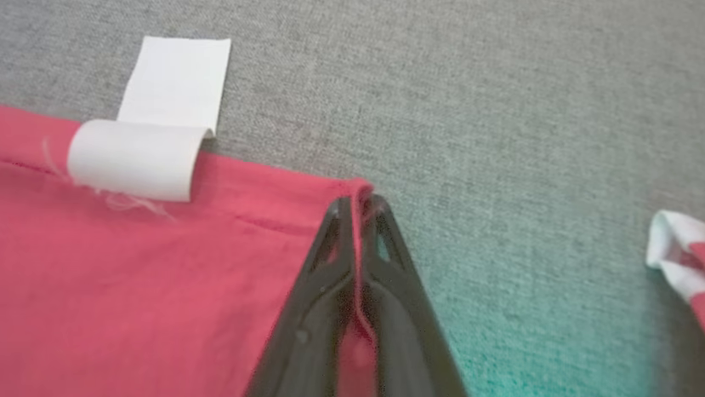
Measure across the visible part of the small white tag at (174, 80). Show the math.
True size: about 2.6 cm
Endpoints: (133, 73), (222, 88)
Apparent size = sqrt((222 - 133)^2 + (88 - 73)^2) = 90 px
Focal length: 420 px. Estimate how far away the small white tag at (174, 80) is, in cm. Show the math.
Depth = focal length * true size / apparent size = 420 * 2.6 / 90 = 12.1 cm
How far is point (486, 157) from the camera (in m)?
0.11
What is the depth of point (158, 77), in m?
0.12
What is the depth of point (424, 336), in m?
0.07
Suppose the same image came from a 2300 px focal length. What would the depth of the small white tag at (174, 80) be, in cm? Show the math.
Depth = focal length * true size / apparent size = 2300 * 2.6 / 90 = 66.4 cm
